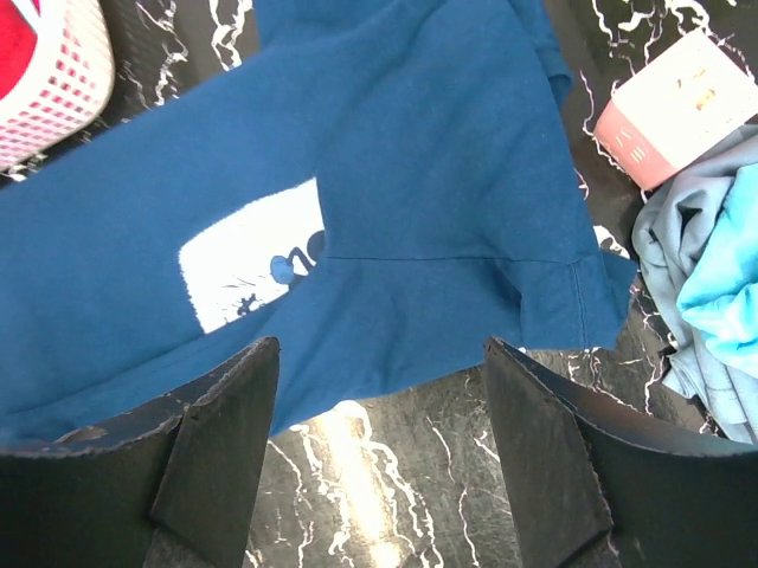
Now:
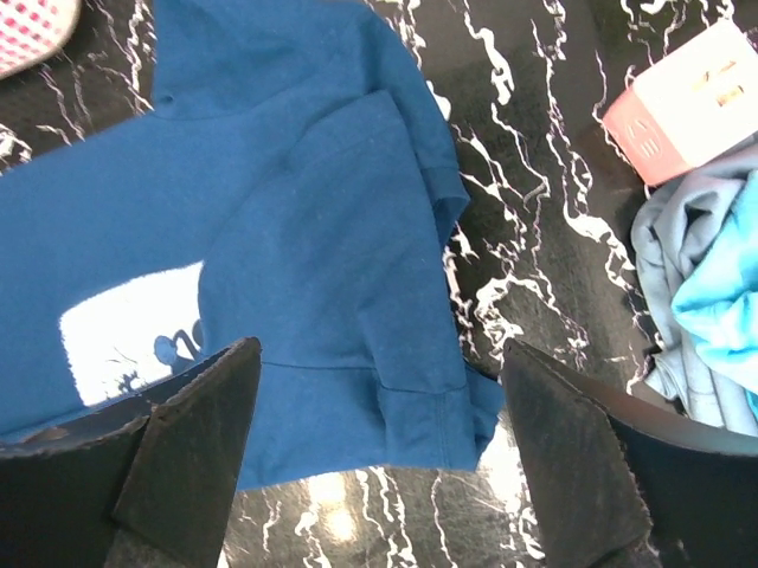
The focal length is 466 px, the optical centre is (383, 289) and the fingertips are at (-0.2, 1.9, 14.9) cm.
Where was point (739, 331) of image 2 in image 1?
[744, 324]
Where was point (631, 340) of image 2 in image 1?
[644, 342]
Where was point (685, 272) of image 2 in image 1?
[686, 270]
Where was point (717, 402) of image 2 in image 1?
[736, 398]
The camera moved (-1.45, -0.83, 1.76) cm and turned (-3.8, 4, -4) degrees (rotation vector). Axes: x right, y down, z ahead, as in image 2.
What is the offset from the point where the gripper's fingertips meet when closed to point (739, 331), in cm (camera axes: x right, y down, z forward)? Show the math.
In image 1: (744, 324)
Lens distortion: small
Corrected for the turn = (744, 324) rotated by (3.8, -4, 4) degrees = (691, 315)
Disparity in x = 691 - 739 = -48 px
Pixels from centre = 691 - 383 = 308 px
Depth = (focal length · move right - pixels from centre · move ahead) / disparity = (466 · (-1.45) - 308 · 1.76) / (-48) = (-675.7 - 542.08) / (-48) = -1217.78 / (-48) = 25.4 cm
Right of the camera ≈ 19.7 cm
Down from the camera ≈ 2.4 cm
From the fingertips = (right, down, depth) - fingertips = (19.7, 2.4, 25.4) - (-0.2, 1.9, 14.9) = (19.9, 0.5, 10.5) cm
Would the fingertips close on that exact spot? no
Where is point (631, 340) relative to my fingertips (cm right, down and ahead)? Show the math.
In image 1: (644, 342)
Lens distortion: small
Corrected for the turn = (644, 342) rotated by (3.8, -4, 4) degrees = (598, 326)
Disparity in x = 598 - 631 = -33 px
Pixels from centre = 598 - 383 = 215 px
Depth = (focal length · move right - pixels from centre · move ahead) / disparity = (466 · (-1.45) - 215 · 1.76) / (-33) = (-675.7 - 378.4) / (-33) = -1054.1 / (-33) = 31.9 cm
Right of the camera ≈ 17.2 cm
Down from the camera ≈ 3.5 cm
From the fingertips = (right, down, depth) - fingertips = (17.2, 3.5, 31.9) - (-0.2, 1.9, 14.9) = (17.4, 1.6, 17.0) cm
Would the fingertips close on that exact spot? no
